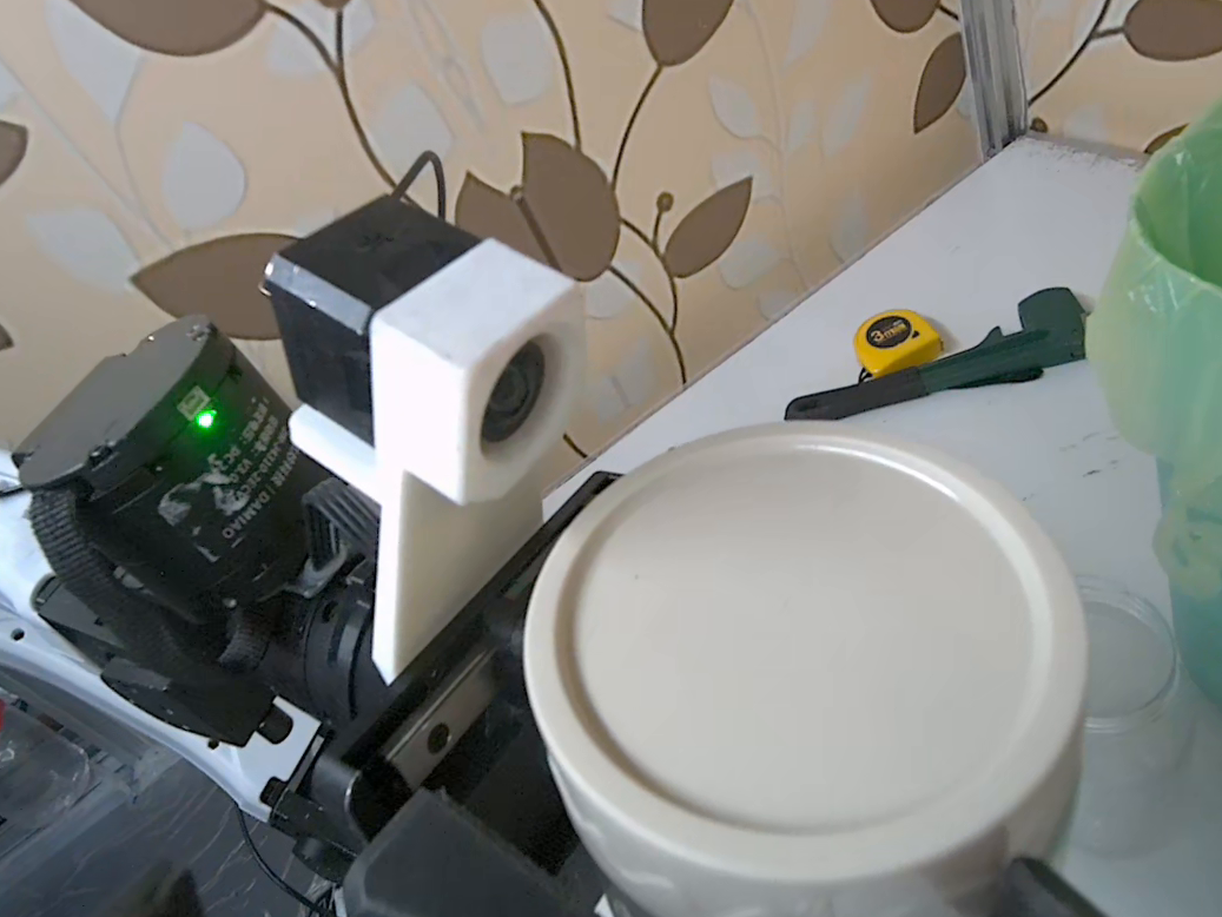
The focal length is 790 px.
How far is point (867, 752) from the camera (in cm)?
10.4
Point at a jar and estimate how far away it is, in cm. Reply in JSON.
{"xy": [10, 759], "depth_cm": 66.0}
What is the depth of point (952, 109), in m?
0.796
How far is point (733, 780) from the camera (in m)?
0.107
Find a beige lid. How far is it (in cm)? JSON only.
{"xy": [804, 627], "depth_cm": 11.9}
